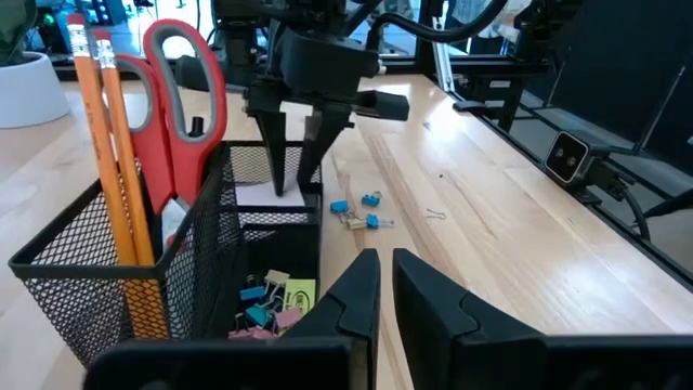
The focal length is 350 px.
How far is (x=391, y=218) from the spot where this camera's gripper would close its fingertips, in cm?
21.1

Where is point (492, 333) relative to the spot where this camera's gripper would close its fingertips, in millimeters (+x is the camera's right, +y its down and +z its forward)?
(14, 3, -52)

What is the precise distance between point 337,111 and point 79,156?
0.32 m

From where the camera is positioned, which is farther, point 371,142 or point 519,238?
point 371,142

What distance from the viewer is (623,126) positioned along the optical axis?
2.25 m

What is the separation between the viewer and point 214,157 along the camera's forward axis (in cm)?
20.4

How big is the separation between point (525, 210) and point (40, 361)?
381 millimetres

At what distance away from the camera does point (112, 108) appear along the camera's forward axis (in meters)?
0.17

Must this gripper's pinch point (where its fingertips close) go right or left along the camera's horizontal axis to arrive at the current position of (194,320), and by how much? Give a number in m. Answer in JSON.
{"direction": "left", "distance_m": 0.087}

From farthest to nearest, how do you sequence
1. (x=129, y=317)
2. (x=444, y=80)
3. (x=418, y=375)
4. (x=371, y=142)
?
1. (x=444, y=80)
2. (x=371, y=142)
3. (x=129, y=317)
4. (x=418, y=375)

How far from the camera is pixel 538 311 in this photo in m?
0.24

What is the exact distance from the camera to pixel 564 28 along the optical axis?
68.6cm

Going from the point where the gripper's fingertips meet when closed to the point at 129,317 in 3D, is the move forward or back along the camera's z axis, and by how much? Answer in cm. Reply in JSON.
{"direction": "forward", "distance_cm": 3.6}

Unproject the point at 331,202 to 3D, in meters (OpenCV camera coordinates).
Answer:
(-0.017, 0.003, 0.336)

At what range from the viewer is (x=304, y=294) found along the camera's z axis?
0.800ft

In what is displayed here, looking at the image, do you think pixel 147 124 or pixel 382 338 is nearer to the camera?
pixel 147 124

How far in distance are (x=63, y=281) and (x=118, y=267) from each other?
0.02 metres

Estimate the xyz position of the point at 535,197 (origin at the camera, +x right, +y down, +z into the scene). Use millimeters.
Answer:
(190, -2, 356)

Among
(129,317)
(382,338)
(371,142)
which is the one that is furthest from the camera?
(371,142)

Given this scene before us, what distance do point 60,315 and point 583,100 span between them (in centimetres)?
312.1

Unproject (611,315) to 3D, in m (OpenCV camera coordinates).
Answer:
(0.180, 0.080, 0.238)

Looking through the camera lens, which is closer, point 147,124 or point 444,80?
point 147,124

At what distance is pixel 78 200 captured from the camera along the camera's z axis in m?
0.16

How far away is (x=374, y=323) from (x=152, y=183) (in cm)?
16.7

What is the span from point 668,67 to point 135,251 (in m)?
2.71

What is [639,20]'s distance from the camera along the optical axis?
2082 mm

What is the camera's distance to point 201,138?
7.48 inches
